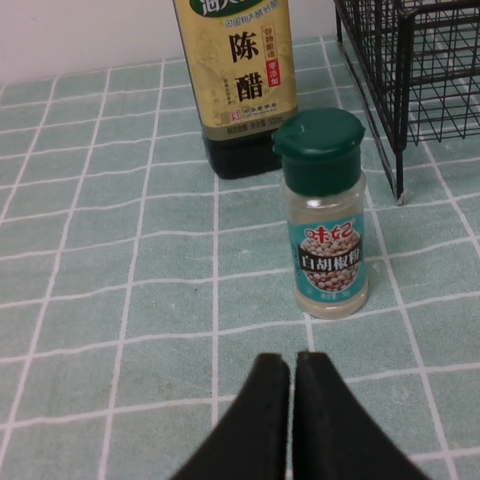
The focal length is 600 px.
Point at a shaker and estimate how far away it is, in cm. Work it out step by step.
Pixel: (325, 214)
Edge pixels: (287, 214), (363, 212)
Size in the image = √((363 − 287)² + (214 − 212)²) = 76 px
Real size ≈ 3.4 cm
Depth = focal length × real size ÷ size in the image = 600 × 3.4 ÷ 76 = 26.8 cm
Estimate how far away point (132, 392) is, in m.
0.28
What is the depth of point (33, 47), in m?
0.54
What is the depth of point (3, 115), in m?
0.50
